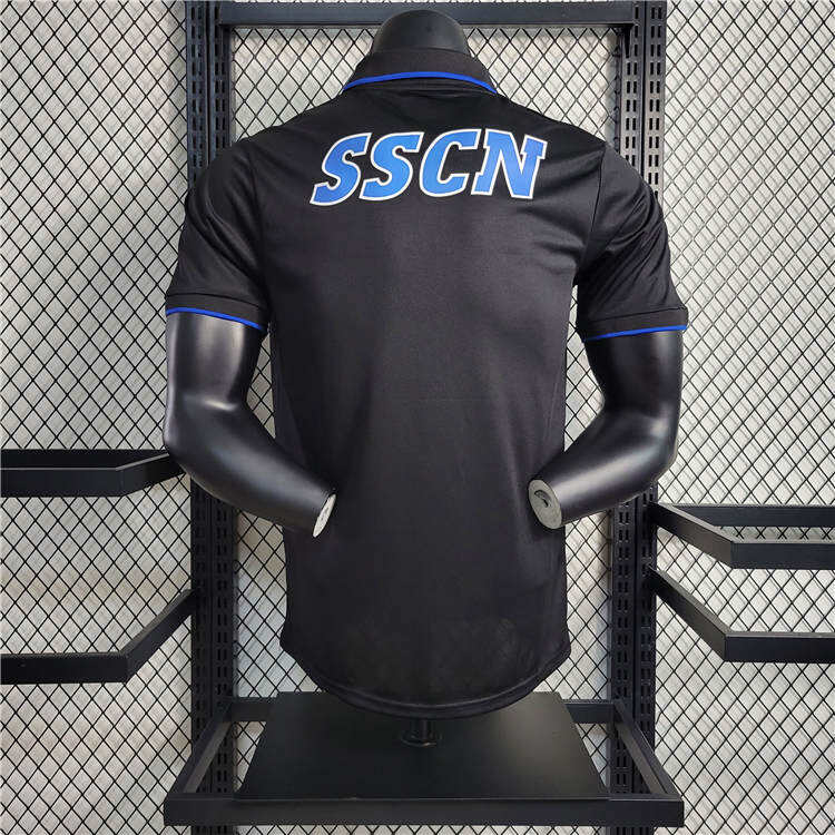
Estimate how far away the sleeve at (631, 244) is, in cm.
99.0
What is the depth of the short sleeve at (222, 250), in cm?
100.0
